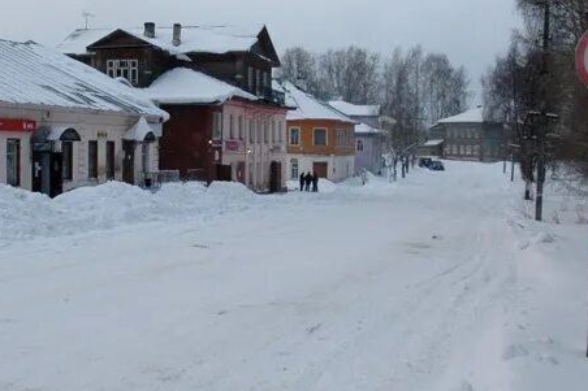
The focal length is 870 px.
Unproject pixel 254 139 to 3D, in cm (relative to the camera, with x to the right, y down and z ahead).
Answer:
(-252, -346, 5418)

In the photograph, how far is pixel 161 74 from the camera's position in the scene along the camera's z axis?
4963cm

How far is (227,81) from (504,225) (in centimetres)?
2598

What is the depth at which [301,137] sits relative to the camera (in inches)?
2968

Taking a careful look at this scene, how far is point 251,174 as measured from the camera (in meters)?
54.3

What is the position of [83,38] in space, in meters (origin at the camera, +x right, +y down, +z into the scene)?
(-13.24, -9.95, 53.94)

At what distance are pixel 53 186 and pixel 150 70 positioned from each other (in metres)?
17.1

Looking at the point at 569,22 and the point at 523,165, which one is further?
the point at 523,165

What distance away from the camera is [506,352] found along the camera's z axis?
26.5ft

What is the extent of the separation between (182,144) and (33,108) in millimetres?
16177

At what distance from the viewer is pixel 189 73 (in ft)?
162

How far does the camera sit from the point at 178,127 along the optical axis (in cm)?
4703

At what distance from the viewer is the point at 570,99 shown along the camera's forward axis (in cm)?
3243

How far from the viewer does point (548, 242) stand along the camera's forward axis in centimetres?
1969

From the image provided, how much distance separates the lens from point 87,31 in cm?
5568

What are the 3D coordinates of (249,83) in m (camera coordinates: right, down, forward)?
(-2.76, -6.73, 52.69)

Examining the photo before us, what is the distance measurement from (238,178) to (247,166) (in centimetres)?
182

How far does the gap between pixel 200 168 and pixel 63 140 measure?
1445 cm

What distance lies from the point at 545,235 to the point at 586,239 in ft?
3.70
